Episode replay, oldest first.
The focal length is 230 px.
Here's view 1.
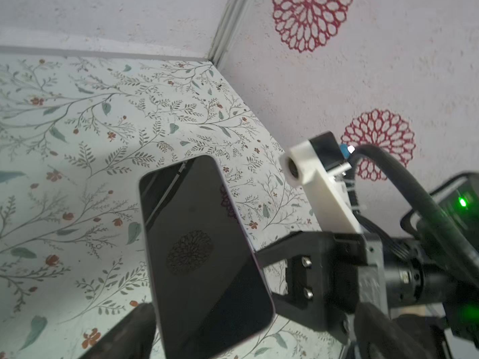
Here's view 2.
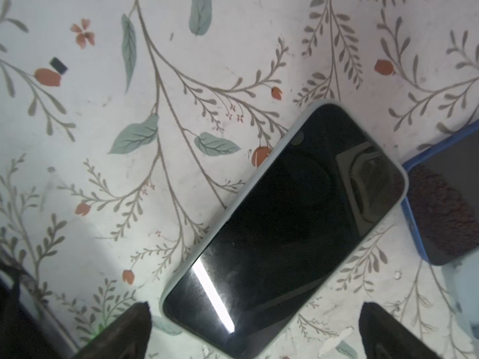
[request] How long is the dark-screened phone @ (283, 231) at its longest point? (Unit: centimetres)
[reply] 14.8 cm
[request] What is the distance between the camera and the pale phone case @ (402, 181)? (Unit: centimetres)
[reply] 13.1 cm
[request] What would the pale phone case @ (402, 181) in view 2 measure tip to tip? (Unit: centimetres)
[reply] 14.7 cm
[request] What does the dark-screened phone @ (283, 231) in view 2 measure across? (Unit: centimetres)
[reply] 7.5 cm
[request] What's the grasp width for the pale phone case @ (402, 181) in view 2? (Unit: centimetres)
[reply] 7.5 cm
